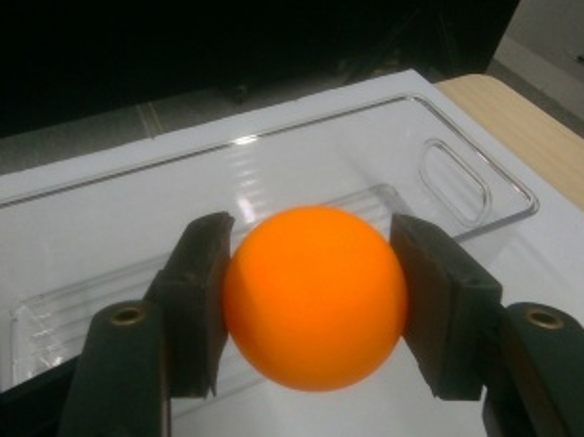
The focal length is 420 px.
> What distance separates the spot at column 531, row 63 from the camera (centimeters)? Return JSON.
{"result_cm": 172}
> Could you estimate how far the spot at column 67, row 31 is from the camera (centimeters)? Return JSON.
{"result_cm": 98}
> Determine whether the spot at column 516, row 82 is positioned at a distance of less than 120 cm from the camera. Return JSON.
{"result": false}
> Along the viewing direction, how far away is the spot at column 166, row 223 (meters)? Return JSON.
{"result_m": 0.23}
